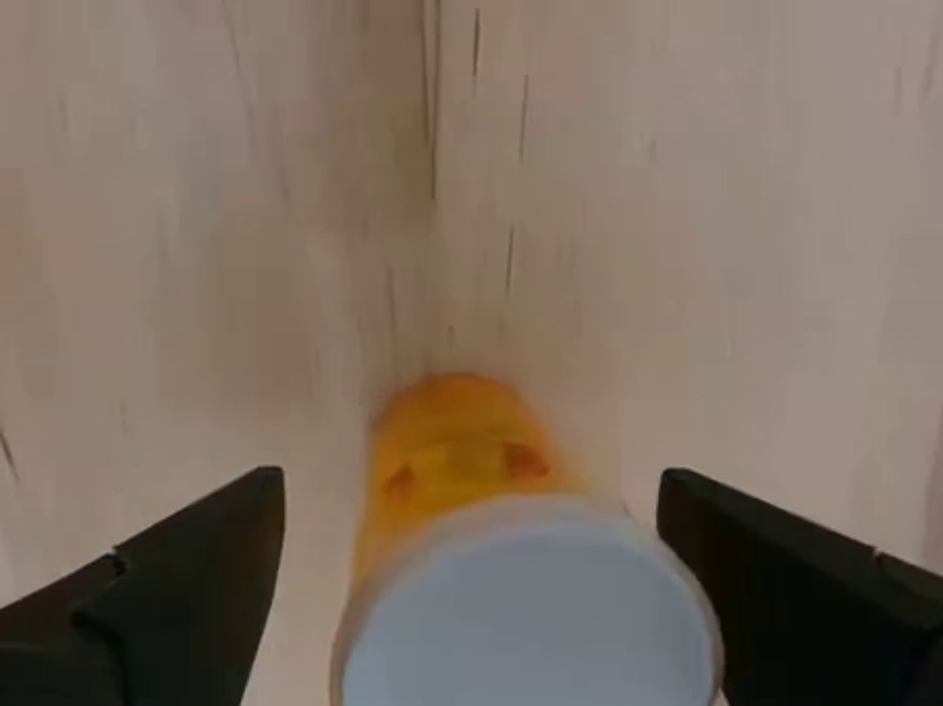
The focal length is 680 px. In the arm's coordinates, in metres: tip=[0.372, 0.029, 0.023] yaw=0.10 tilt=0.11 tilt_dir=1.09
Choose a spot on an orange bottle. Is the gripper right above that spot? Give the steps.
Orange bottle: pixel (516, 621)
Going straight down, the gripper lands at: (481, 494)
Offset right in the picture ≈ -0.001 m
Offset up in the picture ≈ -0.002 m
Picture right, in the arm's axes = (cos(yaw), sin(yaw)) = (cos(0.10), sin(0.10)) = (0.995, 0.100)
Picture up, in the arm's axes = (-sin(yaw), cos(yaw)) = (-0.100, 0.995)
Move = offset right × picture right + offset up × picture up = -0.001 × (0.995, 0.100) + (-0.002) × (-0.100, 0.995) = (-0.001, -0.002) m
New position = tip + move = (0.372, 0.029) + (-0.001, -0.002) = (0.371, 0.027) m
Distance to move = √((-0.001)² + (-0.002)²) = 0.002 m
Lined up (within 0.02 m)? 0.002 < 0.02, so yes
